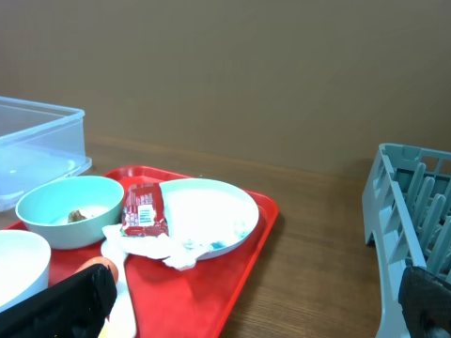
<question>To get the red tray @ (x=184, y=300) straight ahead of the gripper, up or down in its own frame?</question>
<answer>down</answer>
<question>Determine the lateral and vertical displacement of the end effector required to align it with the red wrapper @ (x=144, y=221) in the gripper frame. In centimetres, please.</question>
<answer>13.4 cm left; 13.7 cm down</answer>
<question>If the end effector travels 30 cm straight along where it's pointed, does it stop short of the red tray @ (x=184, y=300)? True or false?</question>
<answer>false</answer>
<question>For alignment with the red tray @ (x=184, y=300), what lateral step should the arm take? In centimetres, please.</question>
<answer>7.3 cm left</answer>
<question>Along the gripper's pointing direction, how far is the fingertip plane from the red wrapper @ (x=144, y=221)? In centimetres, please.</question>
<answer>23.1 cm</answer>
